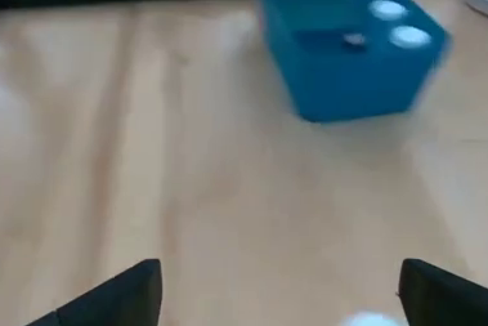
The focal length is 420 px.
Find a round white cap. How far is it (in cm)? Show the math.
Pixel: (408, 38)
Endpoints: (390, 37), (430, 37)
Size in the image = 430 − 390 = 40 px
Real size ≈ 3.1 cm
Depth = focal length × real size ÷ size in the image = 420 × 3.1 ÷ 40 = 32.5 cm
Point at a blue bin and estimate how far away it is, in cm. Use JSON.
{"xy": [357, 41], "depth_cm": 43.8}
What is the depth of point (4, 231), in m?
0.293
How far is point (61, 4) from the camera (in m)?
0.532
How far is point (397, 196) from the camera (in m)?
0.306
